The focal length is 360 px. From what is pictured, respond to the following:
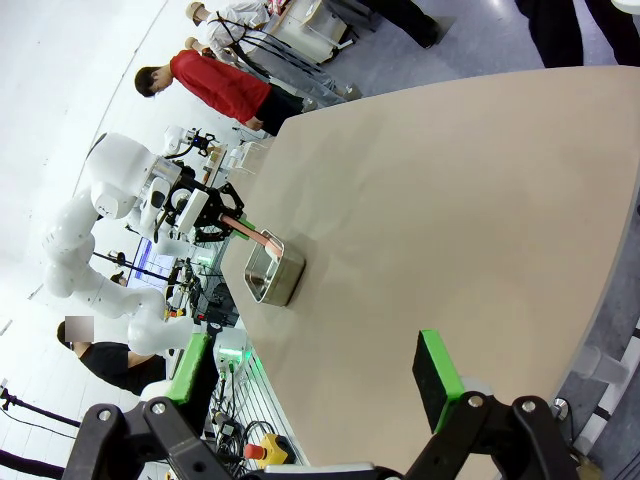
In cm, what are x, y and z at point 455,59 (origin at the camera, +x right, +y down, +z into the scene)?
(85.1, -118.2, 198.3)

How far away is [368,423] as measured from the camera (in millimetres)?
402

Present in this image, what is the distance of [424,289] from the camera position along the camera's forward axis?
414 mm

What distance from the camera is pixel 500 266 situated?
331 mm

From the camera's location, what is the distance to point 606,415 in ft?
2.33

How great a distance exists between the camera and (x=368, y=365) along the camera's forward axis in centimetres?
44.5

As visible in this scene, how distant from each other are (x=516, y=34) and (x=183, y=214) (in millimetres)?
1966

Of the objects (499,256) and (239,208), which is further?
(239,208)

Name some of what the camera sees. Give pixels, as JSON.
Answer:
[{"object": "pan", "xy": [271, 273]}]

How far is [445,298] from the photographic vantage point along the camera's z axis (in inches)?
14.93

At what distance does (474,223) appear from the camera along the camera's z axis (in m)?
0.38

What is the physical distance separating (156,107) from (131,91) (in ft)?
1.33

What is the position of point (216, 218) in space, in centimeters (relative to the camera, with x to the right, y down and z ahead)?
(-19.9, -5.3, 67.2)

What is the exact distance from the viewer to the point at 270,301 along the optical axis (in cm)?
68.2

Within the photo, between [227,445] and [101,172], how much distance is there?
910mm

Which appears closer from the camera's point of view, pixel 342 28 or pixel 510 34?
pixel 510 34

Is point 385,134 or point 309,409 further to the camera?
point 385,134

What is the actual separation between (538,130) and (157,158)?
0.60 m
